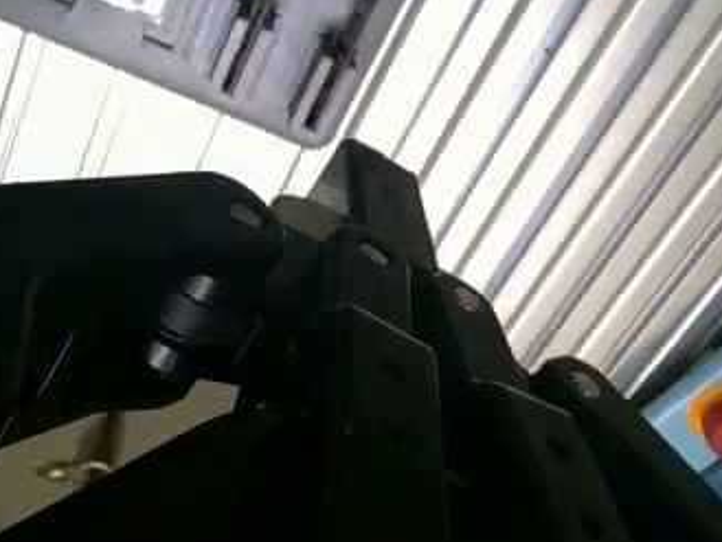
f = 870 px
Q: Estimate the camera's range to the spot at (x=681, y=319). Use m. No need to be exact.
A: That's 0.44 m.
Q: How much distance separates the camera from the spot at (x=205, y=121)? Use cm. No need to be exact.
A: Around 37 cm.
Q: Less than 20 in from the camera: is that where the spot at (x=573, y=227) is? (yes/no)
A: Yes.
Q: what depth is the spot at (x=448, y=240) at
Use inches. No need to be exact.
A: The camera is 16 in from the spot at (x=448, y=240).
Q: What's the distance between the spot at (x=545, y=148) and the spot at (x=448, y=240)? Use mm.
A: I get 62 mm.
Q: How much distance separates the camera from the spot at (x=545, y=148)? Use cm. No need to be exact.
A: 39 cm from the camera.
